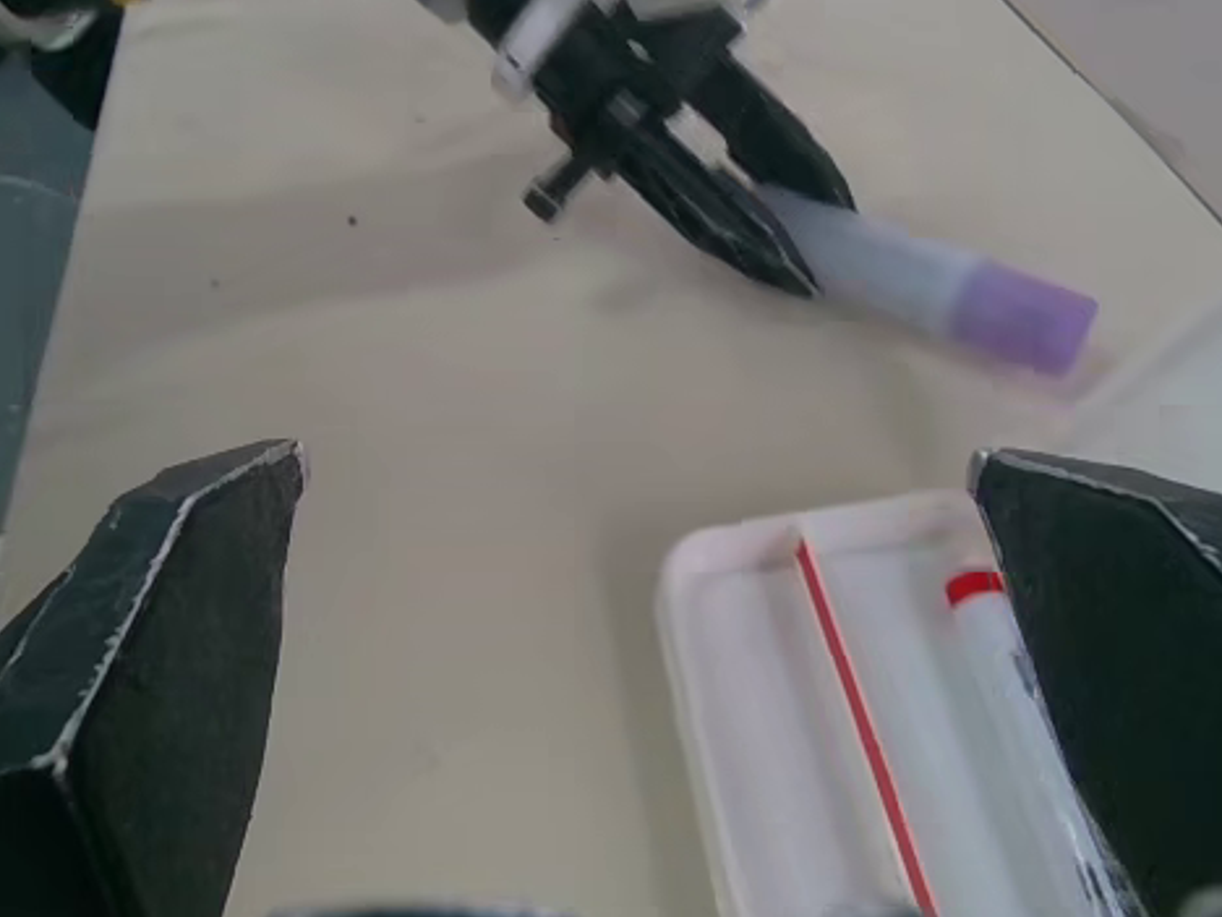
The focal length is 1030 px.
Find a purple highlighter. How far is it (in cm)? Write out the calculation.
Pixel: (954, 296)
Edge pixels: (792, 239), (1084, 339)
Apparent span = sqrt((1084 - 792)^2 + (339 - 239)^2) = 309 px
True span ≈ 8.8 cm
Distance from the camera = focal length * true span / apparent span = 1030 * 8.8 / 309 = 29.3 cm
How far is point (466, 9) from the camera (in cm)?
32.0
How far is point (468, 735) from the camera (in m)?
0.239
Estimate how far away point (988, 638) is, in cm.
23.3
